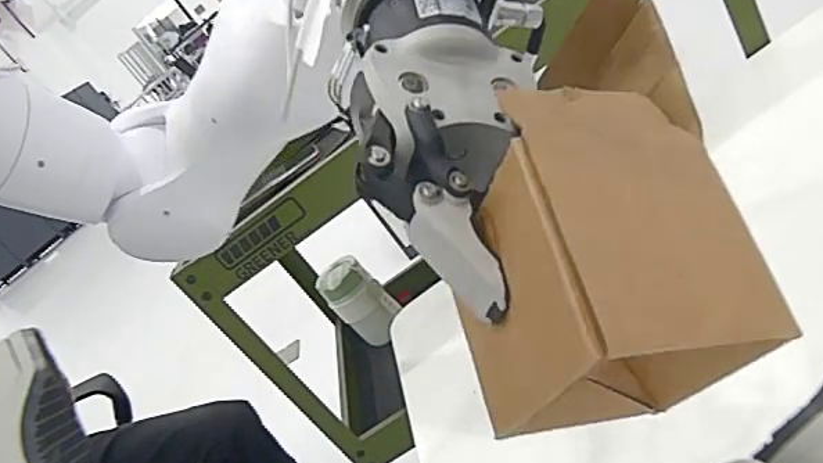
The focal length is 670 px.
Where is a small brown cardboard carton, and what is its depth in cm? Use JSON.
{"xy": [636, 279], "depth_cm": 19.9}
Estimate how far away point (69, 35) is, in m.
5.97
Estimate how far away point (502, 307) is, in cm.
23.0
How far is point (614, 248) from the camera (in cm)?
20.2
